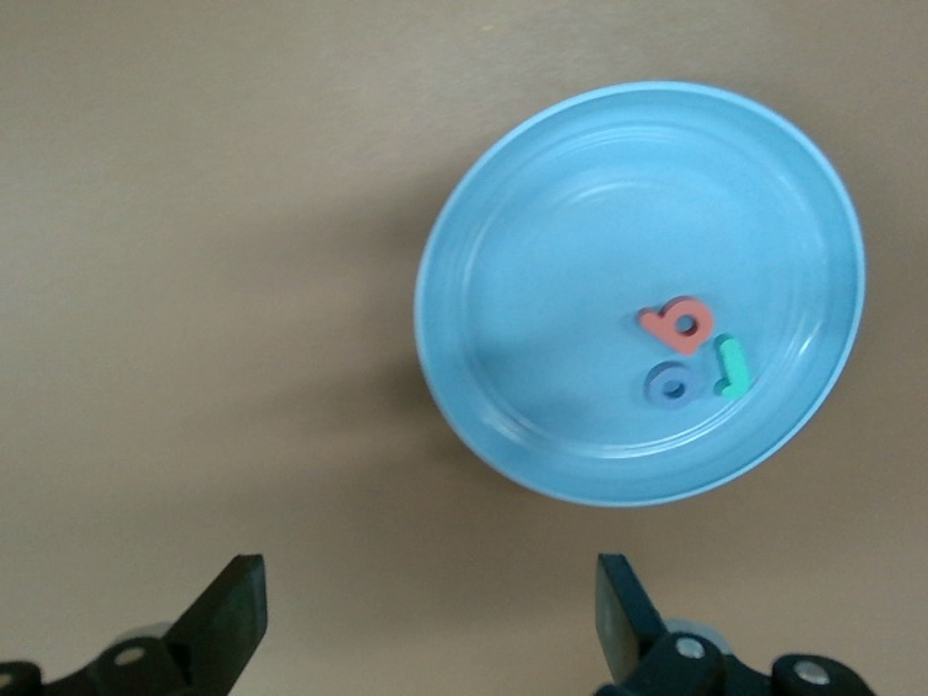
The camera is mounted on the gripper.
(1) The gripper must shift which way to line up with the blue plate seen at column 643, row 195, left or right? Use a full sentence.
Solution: To center on the blue plate, the arm must translate right.
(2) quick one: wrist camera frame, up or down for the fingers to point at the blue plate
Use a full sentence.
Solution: To point right at the blue plate, the image-frame shift for the gripper is up.
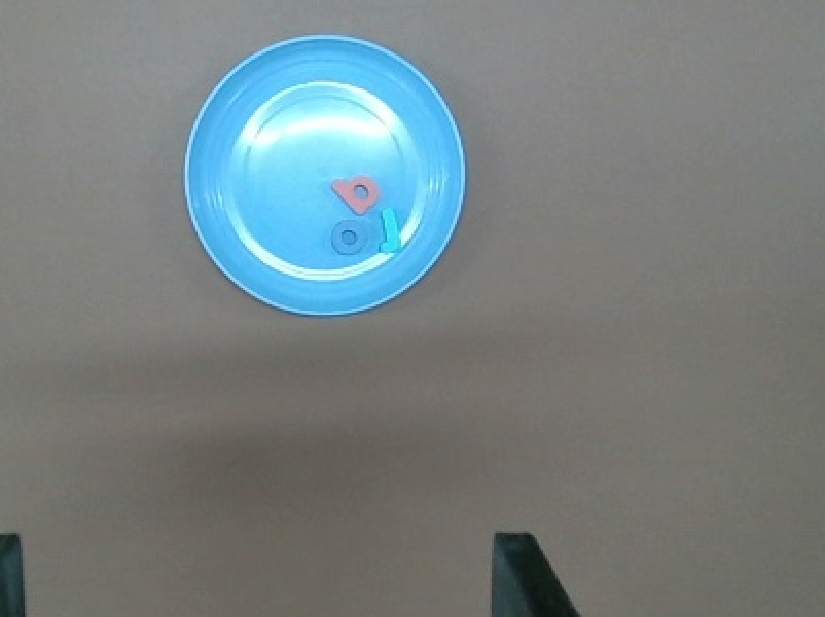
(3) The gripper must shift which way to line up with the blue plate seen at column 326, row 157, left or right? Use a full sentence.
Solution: To center on the blue plate, the arm must translate right.
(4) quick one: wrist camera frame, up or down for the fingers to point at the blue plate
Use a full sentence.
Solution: To point right at the blue plate, the image-frame shift for the gripper is up.
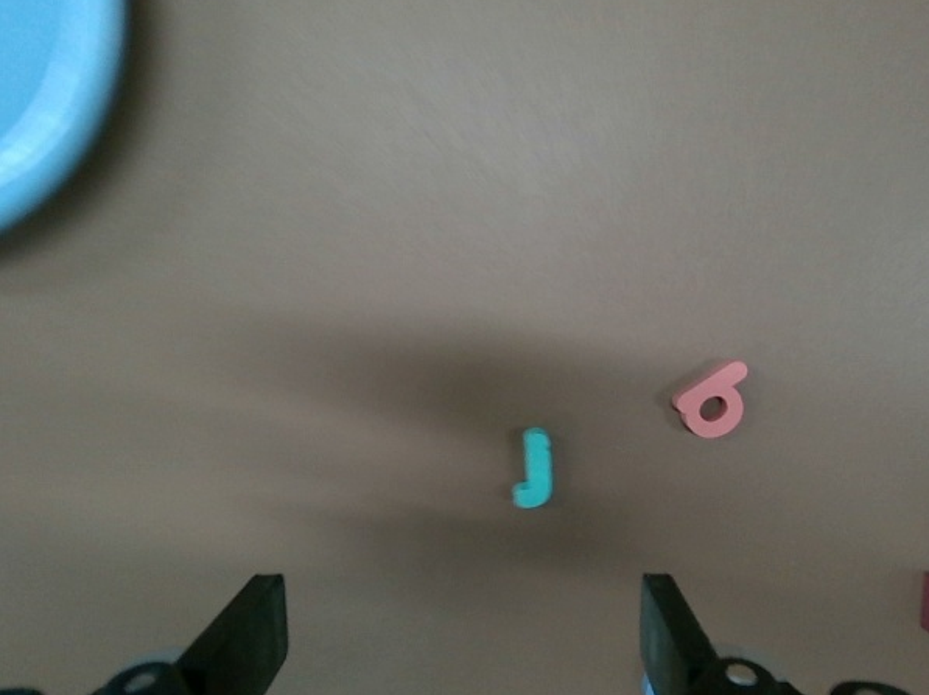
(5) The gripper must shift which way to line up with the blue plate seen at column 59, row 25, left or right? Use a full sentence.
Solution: To center on the blue plate, the arm must translate left.
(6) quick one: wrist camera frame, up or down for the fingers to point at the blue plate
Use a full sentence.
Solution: To point right at the blue plate, the image-frame shift for the gripper is up.
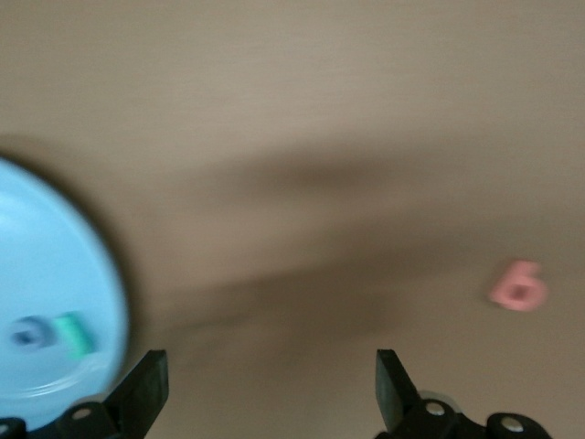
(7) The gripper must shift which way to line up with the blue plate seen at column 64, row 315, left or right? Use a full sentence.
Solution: To center on the blue plate, the arm must translate left.
